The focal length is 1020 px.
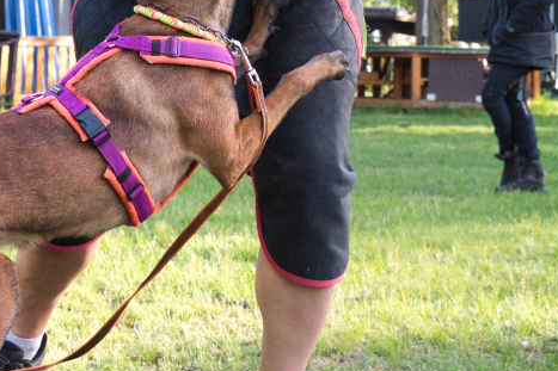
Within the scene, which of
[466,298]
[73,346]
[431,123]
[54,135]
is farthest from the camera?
[431,123]

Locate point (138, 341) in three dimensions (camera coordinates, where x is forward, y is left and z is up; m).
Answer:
(4.13, 0.57, -0.63)

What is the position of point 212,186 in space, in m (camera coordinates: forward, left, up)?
(8.35, 0.55, -0.01)

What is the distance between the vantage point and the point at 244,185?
8414 millimetres

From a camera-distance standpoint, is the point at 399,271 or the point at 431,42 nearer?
the point at 399,271

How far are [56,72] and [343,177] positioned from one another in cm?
1503

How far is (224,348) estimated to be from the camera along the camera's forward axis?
13.4ft

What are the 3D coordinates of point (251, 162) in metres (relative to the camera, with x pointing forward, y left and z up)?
(2.77, 0.08, 0.06)

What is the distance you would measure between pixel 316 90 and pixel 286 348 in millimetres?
797

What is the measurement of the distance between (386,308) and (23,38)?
13159 millimetres

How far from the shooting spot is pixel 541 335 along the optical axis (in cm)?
429

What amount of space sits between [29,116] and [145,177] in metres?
0.34

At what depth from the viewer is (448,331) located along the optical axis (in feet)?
14.2

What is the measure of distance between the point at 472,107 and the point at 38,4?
28.8 feet

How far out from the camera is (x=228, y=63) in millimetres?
2728

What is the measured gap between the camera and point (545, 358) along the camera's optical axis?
3988 millimetres

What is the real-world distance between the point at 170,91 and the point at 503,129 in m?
6.07

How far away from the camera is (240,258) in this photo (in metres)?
5.56

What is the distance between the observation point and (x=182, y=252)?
218 inches

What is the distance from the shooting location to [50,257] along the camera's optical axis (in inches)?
123

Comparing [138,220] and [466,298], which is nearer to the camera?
[138,220]

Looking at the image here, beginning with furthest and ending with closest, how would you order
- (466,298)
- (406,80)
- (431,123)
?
(406,80), (431,123), (466,298)
